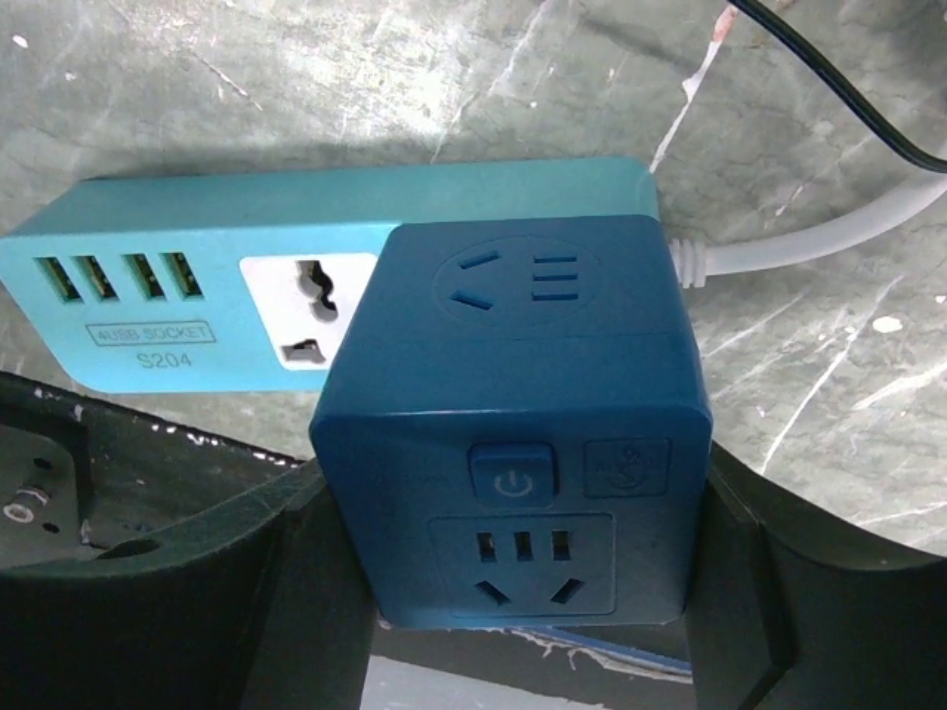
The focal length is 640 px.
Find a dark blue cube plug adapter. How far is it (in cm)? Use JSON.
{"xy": [514, 422], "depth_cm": 9.2}
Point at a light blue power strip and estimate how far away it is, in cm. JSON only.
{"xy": [119, 272], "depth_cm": 15.1}
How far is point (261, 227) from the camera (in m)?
0.143
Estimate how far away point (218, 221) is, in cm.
14.6
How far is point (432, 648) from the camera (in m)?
0.302
